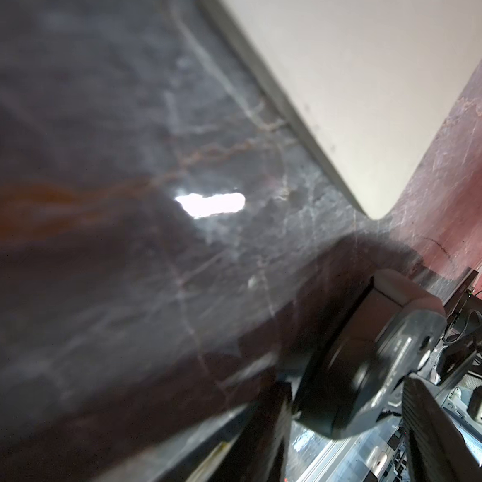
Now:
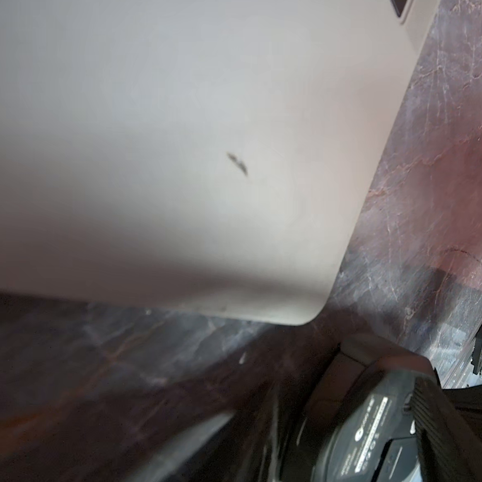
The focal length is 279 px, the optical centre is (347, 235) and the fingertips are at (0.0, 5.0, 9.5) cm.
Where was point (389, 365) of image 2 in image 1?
[420, 305]
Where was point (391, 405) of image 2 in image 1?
[412, 344]
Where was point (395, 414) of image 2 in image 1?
[412, 353]
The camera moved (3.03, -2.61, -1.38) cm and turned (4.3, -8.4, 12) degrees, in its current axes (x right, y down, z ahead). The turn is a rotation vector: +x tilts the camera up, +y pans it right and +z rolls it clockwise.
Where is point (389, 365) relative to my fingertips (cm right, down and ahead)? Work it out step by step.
Match in image 1: (420, 305)
Lens distortion: small
Corrected for the turn = (420, 305) rotated by (-4.3, 8.4, -12) degrees = (484, 310)
Parallax in x = 484 − 389 = 95 px
Pixels from centre = 484 − 347 = 137 px
Depth = (focal length × move right − pixels from centre × move ahead) ÷ parallax = (279 × 3.03 − 137 × (-1.38)) ÷ 95 = (845.37 − (-189.06)) ÷ 95 = 1034.43 ÷ 95 = 10.9 cm
Right of the camera ≈ 1.6 cm
Down from the camera ≈ 4.7 cm
Offset = (right, down, depth) − fingertips = (1.6, 4.7, 10.9) − (0.0, 5.0, 9.5) = (1.6, -0.3, 1.4) cm
Would closing now pinch that exact spot? maybe
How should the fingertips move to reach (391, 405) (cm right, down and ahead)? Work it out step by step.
Match in image 1: (412, 344)
Lens distortion: small
Corrected for the turn = (412, 344) rotated by (-4.3, 8.4, -12) degrees = (486, 353)
Parallax in x = 486 − 391 = 95 px
Pixels from centre = 486 − 347 = 139 px
Depth = (focal length × move right − pixels from centre × move ahead) ÷ parallax = (279 × 3.03 − 139 × (-1.38)) ÷ 95 = (845.37 − (-191.82)) ÷ 95 = 1037.19 ÷ 95 = 10.9 cm
Right of the camera ≈ 1.7 cm
Down from the camera ≈ 6.2 cm
Offset = (right, down, depth) − fingertips = (1.7, 6.2, 10.9) − (0.0, 5.0, 9.5) = (1.7, 1.2, 1.4) cm
Would closing now pinch that exact spot? maybe
